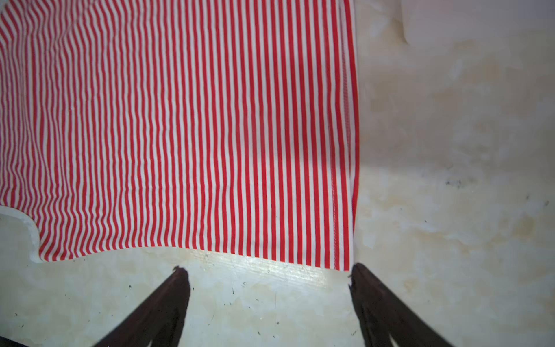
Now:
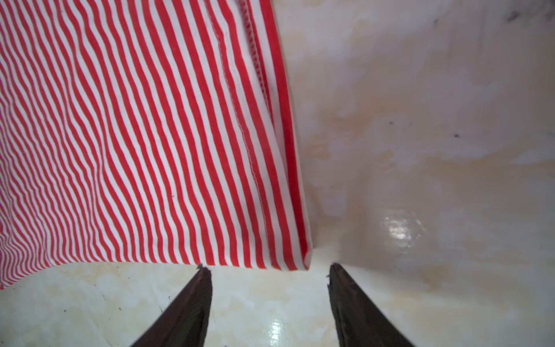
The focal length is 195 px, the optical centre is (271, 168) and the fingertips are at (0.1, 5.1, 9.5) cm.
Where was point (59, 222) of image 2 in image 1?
[167, 214]
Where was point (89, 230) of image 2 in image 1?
[197, 225]
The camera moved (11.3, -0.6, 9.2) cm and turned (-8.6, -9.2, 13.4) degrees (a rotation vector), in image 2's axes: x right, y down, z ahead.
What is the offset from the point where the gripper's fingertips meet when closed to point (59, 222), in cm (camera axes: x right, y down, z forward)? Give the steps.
In image 1: (167, 214)
Lens distortion: small
Without the rotation = (167, 214) rotated by (8.6, 9.2, -13.4) degrees = (215, 199)
Shift in x = 215 - 59 = 156 px
Pixels from centre = 215 - 271 = -56 px
Depth = (focal length * move right - pixels from centre * move ahead) / shift = (195 * 11.3 - (-56) * 9.2) / 156 = (2203.5 - (-515.2)) / 156 = 2718.7 / 156 = 17.4 cm
Right of the camera: about -19.0 cm
Down from the camera: about 4.6 cm
From the fingertips = (right, down, depth) - fingertips = (-19.0, 4.6, 17.4) - (0.1, 5.1, 9.5) = (-19.1, -0.5, 7.9) cm
Is that point where the fingertips would close? no
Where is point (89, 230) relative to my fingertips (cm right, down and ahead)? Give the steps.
In image 1: (197, 225)
Lens distortion: small
Without the rotation = (197, 225) rotated by (8.6, 9.2, -13.4) degrees = (243, 204)
Shift in x = 243 - 89 = 154 px
Pixels from centre = 243 - 271 = -28 px
Depth = (focal length * move right - pixels from centre * move ahead) / shift = (195 * 11.3 - (-28) * 9.2) / 154 = (2203.5 - (-257.6)) / 154 = 2461.1 / 154 = 16.0 cm
Right of the camera: about -15.0 cm
Down from the camera: about 4.8 cm
From the fingertips = (right, down, depth) - fingertips = (-15.0, 4.8, 16.0) - (0.1, 5.1, 9.5) = (-15.1, -0.3, 6.5) cm
Is that point where the fingertips would close? no
